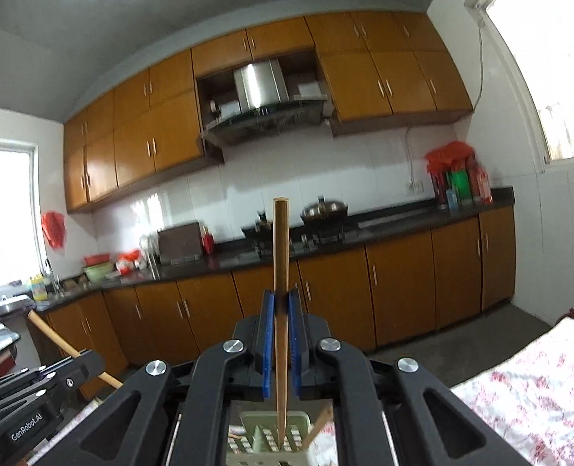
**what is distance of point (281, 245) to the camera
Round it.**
0.1 m.

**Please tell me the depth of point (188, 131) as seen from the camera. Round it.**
1.5 m.

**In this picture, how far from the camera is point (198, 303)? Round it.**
1.4 m.

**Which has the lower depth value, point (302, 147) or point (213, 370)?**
Point (213, 370).

